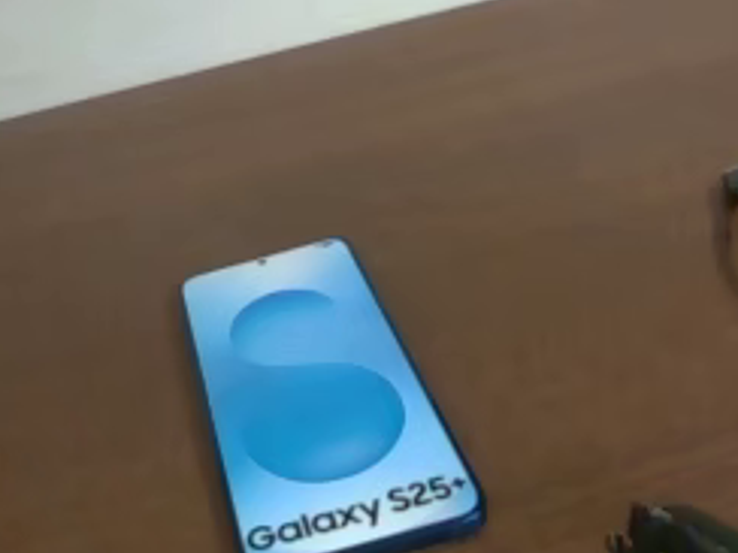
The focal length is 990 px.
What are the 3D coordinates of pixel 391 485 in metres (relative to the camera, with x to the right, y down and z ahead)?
(0.006, 0.065, 0.322)

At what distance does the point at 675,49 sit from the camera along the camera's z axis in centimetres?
55.3

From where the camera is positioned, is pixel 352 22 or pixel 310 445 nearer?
pixel 310 445

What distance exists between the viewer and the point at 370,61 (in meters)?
0.593

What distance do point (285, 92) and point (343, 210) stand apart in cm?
14.2

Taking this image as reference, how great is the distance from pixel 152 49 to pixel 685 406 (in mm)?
396

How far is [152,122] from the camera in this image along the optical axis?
56.8 centimetres

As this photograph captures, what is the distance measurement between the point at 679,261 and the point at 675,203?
0.137 feet

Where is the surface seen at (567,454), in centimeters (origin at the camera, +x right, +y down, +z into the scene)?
(6.1, 5.6, 33.3)

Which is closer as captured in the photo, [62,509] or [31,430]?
[62,509]

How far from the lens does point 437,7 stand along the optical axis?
0.642 m

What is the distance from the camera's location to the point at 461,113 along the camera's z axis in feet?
1.733

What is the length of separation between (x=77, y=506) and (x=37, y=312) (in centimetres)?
12.3

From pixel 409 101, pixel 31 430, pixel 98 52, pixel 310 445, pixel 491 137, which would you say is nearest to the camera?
pixel 310 445

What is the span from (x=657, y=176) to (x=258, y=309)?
7.39 inches

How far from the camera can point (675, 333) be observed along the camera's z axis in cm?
37.4

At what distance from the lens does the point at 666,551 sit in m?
0.101

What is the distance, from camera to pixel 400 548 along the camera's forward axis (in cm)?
30.8

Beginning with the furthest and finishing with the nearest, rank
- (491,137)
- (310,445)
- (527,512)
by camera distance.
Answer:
1. (491,137)
2. (310,445)
3. (527,512)

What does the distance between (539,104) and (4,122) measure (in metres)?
0.326

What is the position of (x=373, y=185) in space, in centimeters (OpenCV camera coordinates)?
(0.1, -4.4, 47.9)

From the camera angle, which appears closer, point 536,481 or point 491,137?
point 536,481

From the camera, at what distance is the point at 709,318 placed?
37.8cm
